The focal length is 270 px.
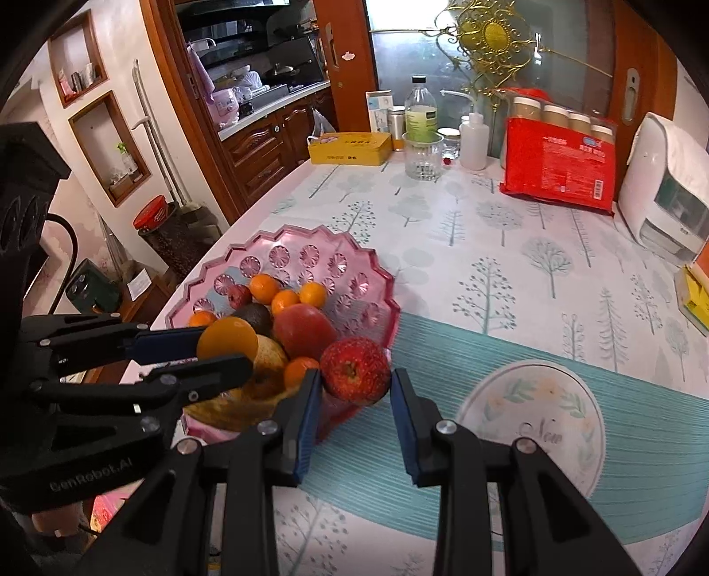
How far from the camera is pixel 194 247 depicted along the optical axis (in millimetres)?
1229

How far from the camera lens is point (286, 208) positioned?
1.604ft

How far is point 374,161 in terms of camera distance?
1.757 feet

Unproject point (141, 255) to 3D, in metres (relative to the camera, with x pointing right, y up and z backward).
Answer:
(-1.218, 0.279, -1.167)

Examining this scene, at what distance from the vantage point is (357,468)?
0.226 m

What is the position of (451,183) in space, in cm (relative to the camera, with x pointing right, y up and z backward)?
(19.0, 23.9, -47.2)

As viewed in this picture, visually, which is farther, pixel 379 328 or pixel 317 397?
pixel 379 328

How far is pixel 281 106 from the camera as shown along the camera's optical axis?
1248mm

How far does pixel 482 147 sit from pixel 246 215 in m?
0.520

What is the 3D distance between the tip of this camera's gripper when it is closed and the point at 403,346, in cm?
17.4

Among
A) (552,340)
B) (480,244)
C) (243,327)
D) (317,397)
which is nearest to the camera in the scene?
(317,397)

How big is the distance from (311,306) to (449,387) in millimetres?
165

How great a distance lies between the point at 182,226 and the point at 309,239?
3.806 feet

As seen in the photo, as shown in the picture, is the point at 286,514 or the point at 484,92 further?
the point at 484,92

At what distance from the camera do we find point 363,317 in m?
0.278

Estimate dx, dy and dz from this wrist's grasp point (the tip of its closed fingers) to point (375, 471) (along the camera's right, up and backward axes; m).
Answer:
(0.018, -0.122, -0.093)

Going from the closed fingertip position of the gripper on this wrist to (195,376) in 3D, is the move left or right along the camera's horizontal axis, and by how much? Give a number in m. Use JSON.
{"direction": "left", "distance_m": 0.072}

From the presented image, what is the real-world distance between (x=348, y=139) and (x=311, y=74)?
5.387 feet

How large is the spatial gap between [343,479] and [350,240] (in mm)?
253

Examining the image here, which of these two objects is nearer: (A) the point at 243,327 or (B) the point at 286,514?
(A) the point at 243,327

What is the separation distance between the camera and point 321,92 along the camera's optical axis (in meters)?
1.504

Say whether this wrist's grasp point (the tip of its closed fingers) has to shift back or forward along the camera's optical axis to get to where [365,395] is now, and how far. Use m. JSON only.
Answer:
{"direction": "back", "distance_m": 0.020}

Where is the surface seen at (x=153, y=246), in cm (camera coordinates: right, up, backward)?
(-99.5, 29.0, -104.1)

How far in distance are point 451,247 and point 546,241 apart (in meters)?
0.177

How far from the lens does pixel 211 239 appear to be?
1.363m

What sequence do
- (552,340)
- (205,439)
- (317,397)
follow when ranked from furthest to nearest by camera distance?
(552,340) > (205,439) > (317,397)

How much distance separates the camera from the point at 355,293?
30.0 centimetres
